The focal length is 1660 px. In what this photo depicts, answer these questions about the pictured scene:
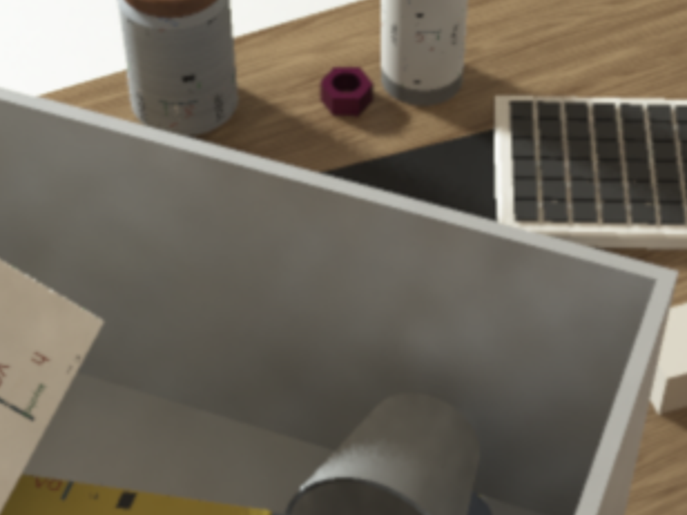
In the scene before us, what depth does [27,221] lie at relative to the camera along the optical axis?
911 mm

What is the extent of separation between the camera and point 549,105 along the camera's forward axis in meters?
1.135

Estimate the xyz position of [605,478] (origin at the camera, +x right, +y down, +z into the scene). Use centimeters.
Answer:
(11.0, 9.2, 68.8)

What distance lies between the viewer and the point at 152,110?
1123 millimetres

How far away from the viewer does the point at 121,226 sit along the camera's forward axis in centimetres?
88.3

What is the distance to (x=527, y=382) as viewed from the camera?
2.793 feet

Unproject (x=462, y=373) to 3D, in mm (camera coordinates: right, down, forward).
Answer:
(63, 61, 866)

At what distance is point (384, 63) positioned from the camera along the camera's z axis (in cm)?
115.6

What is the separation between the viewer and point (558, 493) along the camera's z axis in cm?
91.2

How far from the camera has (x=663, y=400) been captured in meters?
0.971

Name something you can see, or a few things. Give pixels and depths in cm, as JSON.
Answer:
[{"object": "cup", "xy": [413, 467], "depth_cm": 79.8}]
